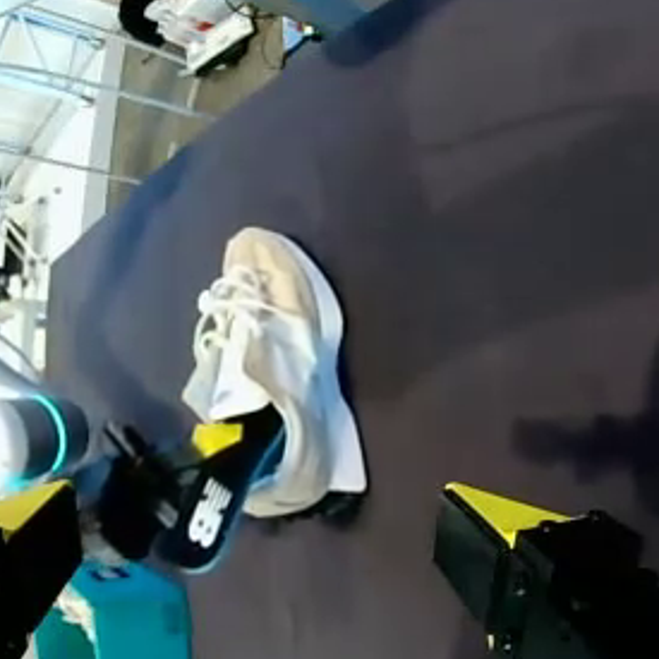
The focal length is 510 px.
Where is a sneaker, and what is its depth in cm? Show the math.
Position in the image: (271, 315)
Opposite edges: (243, 231), (286, 513)
Apparent size = sqrt((286 - 243)**2 + (513 - 231)**2) = 285 px
Real size ~ 26.7 cm
Depth = focal length * real size / apparent size = 510 * 26.7 / 285 = 47.8 cm
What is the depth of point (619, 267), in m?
0.279
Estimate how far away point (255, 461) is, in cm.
39.5
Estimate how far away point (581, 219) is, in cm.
30.3
